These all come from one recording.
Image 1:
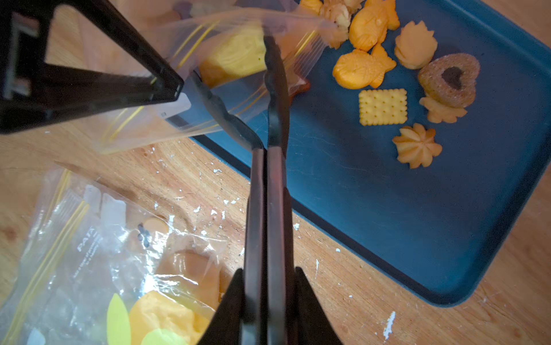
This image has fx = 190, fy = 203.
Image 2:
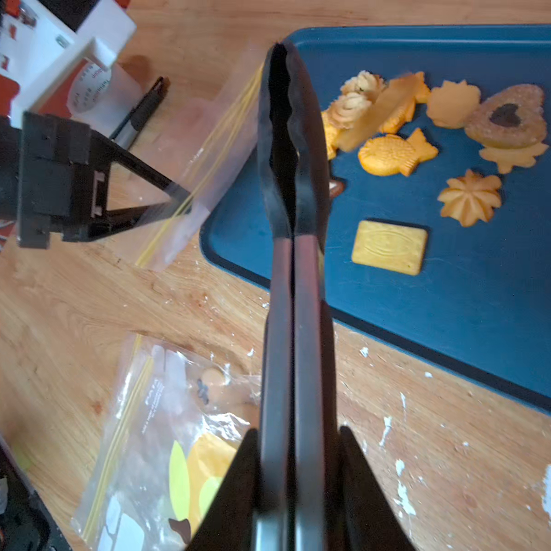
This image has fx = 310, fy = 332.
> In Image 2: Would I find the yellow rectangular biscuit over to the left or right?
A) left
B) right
B
